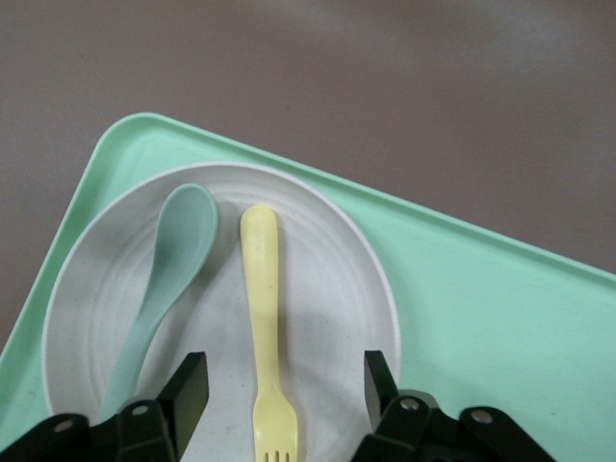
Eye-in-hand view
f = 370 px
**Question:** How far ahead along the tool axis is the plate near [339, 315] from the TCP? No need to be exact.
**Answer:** 4cm

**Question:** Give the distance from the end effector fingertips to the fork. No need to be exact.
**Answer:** 5cm

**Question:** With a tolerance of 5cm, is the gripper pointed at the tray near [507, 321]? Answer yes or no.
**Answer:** no

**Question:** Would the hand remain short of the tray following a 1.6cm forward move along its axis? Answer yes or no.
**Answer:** yes

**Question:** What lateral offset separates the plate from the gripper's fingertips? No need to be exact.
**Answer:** 3cm to the right

